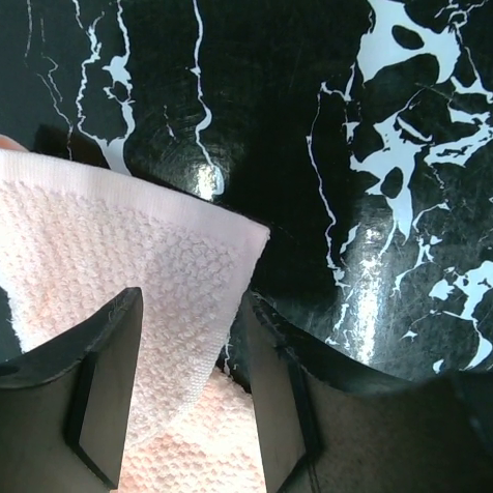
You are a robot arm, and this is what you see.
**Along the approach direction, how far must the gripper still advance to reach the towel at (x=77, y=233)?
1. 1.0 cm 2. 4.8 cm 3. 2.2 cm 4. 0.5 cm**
3.

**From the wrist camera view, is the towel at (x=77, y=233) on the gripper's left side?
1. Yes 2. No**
1.

